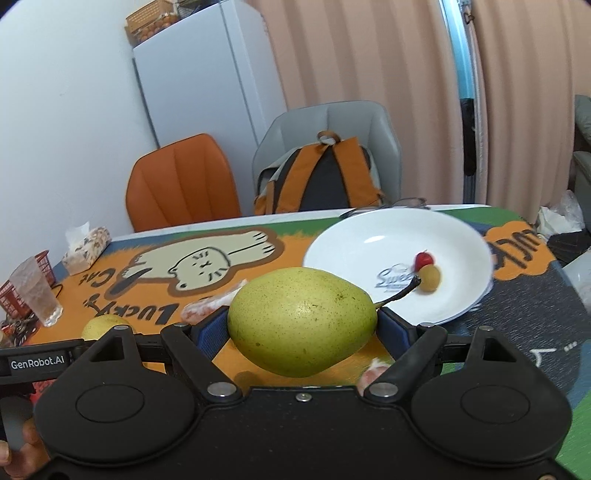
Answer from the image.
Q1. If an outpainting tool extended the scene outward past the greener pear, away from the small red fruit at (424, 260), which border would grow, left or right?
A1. left

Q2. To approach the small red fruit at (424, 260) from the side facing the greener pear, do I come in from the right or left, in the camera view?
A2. left

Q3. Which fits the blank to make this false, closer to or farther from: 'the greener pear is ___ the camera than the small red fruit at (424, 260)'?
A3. farther from

